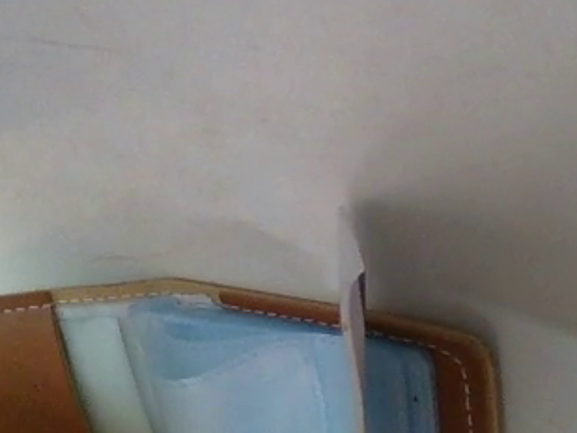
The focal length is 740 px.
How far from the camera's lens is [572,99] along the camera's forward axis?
0.091 meters

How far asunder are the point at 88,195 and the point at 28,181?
0.070ft

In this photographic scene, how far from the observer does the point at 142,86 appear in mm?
140

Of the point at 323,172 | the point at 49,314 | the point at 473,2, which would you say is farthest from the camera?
the point at 49,314

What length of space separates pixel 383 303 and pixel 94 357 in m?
0.077

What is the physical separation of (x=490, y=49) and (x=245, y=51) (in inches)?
1.67

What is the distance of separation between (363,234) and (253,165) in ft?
0.078

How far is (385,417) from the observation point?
0.116m

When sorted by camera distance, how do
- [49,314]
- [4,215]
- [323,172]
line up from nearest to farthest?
[323,172] < [49,314] < [4,215]

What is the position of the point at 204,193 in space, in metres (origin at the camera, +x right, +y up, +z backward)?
(-0.015, 0.004, -0.140)

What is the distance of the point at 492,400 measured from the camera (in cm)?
11.1

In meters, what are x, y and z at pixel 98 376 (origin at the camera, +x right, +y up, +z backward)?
(-0.043, -0.036, -0.168)

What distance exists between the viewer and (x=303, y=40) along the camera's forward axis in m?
0.114

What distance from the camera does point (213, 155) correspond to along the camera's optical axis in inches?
5.32

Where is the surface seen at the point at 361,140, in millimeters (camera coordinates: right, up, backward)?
(11, 12, -114)

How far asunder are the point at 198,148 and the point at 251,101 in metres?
0.017

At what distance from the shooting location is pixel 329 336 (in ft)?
0.405

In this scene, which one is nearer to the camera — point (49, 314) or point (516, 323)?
point (516, 323)

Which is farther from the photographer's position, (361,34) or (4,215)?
(4,215)

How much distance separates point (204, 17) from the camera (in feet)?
0.408

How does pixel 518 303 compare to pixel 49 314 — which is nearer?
pixel 518 303

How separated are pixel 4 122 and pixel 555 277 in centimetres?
12.8

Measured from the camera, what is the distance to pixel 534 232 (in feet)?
0.328
